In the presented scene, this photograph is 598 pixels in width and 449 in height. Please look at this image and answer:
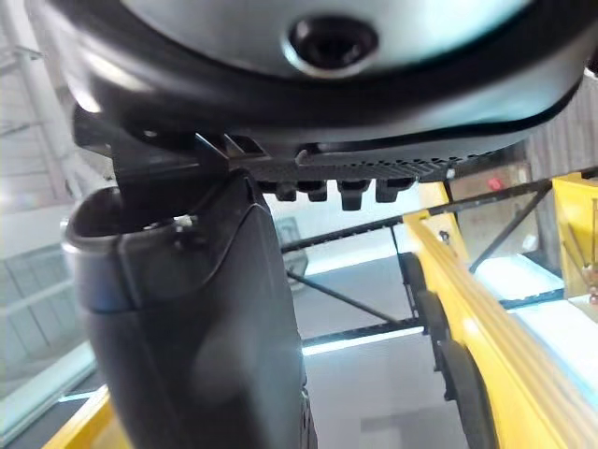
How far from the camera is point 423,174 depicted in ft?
0.293

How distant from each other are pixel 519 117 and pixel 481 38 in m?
0.023

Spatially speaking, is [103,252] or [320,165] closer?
[103,252]

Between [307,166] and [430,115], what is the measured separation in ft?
0.111

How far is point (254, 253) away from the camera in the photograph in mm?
67

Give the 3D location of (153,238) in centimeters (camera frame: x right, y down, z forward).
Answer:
(-2.5, 0.2, 4.6)

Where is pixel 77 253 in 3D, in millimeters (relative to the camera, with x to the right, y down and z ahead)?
(-37, 4, 46)

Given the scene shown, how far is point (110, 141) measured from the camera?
63 millimetres

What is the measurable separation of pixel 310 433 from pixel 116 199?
11.1cm

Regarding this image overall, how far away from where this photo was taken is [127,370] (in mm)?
51

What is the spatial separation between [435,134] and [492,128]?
12mm

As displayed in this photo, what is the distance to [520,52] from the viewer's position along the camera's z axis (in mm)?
47

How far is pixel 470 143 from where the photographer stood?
0.066 m

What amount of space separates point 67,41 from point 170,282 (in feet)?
0.148

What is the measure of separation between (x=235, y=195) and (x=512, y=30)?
2.27 inches

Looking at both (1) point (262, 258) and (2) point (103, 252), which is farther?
(1) point (262, 258)

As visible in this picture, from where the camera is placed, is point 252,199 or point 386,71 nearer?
point 386,71

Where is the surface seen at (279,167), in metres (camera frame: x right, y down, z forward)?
(-0.007, -0.017, 0.078)

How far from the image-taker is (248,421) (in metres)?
0.063

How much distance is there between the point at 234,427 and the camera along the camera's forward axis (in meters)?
0.062

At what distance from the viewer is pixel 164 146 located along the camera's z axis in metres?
0.061
